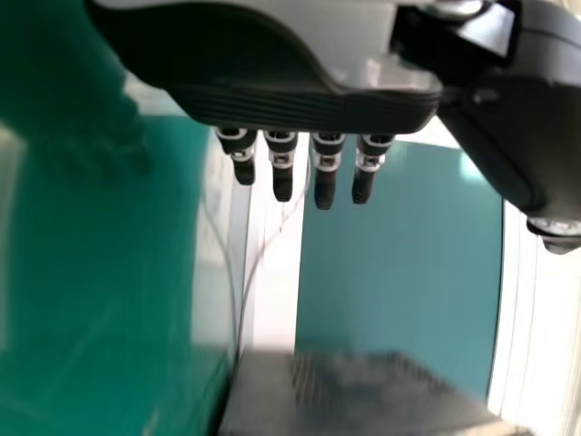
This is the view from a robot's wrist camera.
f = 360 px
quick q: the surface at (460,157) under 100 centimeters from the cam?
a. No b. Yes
b
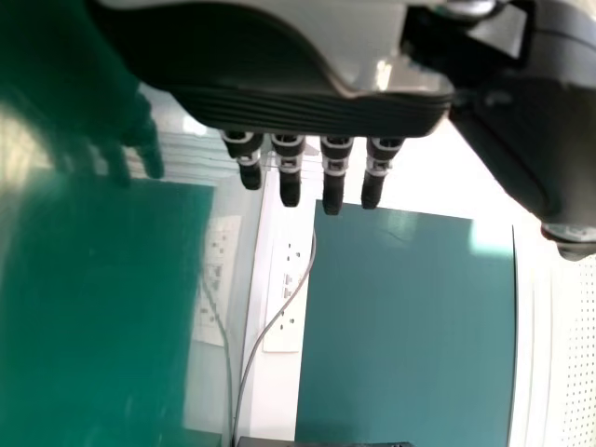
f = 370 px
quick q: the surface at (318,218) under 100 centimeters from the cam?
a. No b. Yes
b
